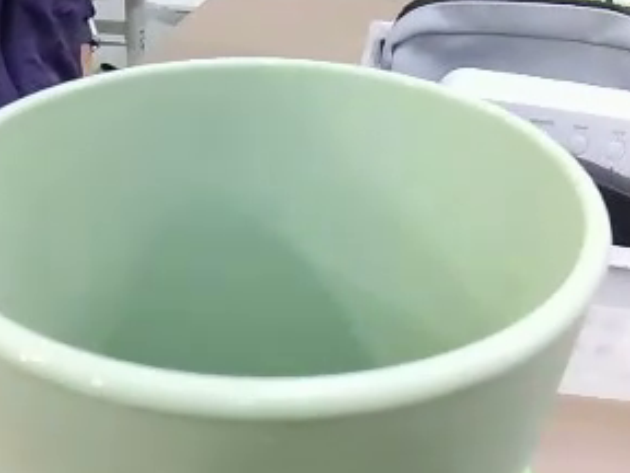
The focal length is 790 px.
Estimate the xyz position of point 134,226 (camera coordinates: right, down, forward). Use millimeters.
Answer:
(-28, -2, 121)

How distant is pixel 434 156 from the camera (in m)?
0.116

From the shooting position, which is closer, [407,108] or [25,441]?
[25,441]

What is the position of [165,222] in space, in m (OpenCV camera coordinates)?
(-0.024, -0.002, 0.123)

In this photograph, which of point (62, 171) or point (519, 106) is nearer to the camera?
point (62, 171)

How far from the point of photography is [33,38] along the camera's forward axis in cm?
47.0

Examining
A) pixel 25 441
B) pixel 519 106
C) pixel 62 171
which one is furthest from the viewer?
pixel 519 106

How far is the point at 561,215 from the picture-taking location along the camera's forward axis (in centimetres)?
9.5

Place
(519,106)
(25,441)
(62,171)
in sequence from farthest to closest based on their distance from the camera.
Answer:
(519,106), (62,171), (25,441)

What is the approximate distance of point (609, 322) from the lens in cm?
28.3

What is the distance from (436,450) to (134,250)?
69 mm

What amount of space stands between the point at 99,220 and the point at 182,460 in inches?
2.42

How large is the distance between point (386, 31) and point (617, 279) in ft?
0.797

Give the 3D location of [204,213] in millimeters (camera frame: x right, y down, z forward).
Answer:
(-18, -4, 125)

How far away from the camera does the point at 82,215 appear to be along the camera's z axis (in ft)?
0.373

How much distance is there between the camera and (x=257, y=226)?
128 millimetres

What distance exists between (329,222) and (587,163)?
0.307 meters

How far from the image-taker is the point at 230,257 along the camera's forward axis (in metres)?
0.130

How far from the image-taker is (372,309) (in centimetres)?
13.0

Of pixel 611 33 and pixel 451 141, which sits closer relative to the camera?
pixel 451 141

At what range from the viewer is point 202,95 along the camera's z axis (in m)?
0.117

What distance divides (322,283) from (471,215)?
0.099ft
